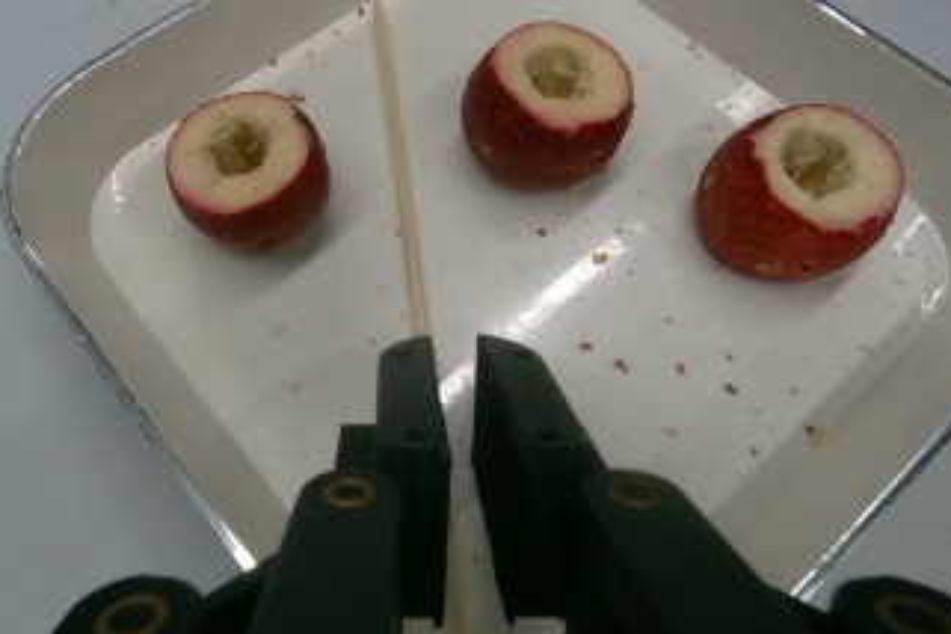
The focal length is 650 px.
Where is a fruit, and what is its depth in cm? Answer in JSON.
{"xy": [801, 185], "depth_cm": 11.7}
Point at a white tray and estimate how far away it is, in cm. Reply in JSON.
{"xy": [765, 392], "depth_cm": 11.5}
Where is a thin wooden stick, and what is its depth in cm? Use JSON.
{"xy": [422, 324], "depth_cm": 12.0}
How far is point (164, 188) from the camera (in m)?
0.134
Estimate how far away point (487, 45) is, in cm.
14.6
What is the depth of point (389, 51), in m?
0.146
